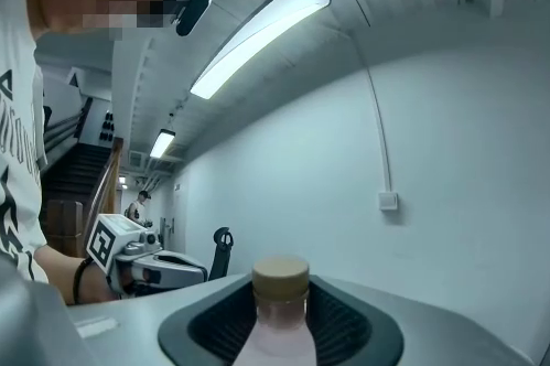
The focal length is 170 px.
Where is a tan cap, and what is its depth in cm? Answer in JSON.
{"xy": [281, 278], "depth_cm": 8.1}
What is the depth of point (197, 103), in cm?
180.3
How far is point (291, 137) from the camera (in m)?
1.245
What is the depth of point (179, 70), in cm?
125.0
